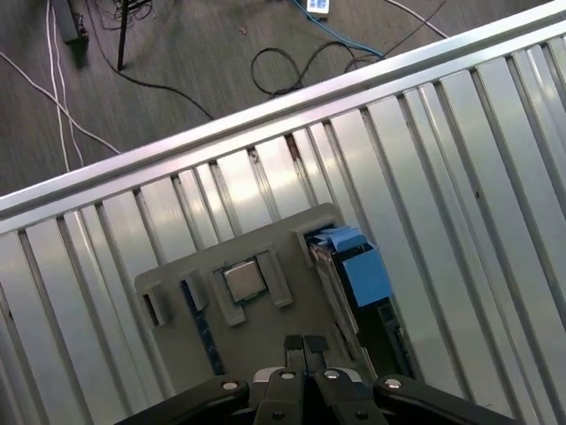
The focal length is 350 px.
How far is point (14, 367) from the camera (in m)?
0.339
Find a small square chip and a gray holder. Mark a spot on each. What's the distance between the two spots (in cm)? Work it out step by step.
Small square chip: pixel (243, 280), depth ~ 32.6 cm
Gray holder: pixel (292, 234), depth ~ 33.6 cm
Offset in the image plane ~ 6.2 cm
Depth offset = 33.6 - 32.6 = 1.0 cm
Distance = sqrt(offset in the image plane**2 + depth offset**2) = sqrt(6.2**2 + 1.0**2) = 6.3 cm
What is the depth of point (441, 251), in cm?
34.9
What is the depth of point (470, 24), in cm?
123.7
